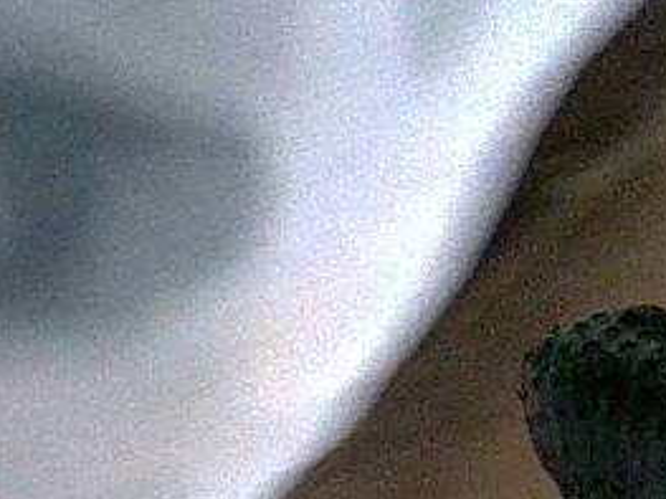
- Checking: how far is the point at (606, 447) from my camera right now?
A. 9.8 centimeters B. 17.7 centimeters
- A
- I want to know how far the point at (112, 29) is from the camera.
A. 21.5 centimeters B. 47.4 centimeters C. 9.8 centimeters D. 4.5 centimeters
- C
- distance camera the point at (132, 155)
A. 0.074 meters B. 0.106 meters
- B
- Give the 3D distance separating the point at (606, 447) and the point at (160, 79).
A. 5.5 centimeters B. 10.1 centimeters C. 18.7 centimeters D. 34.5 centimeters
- A
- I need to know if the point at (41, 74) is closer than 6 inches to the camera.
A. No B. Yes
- B
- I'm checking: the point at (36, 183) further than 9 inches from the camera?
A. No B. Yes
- A
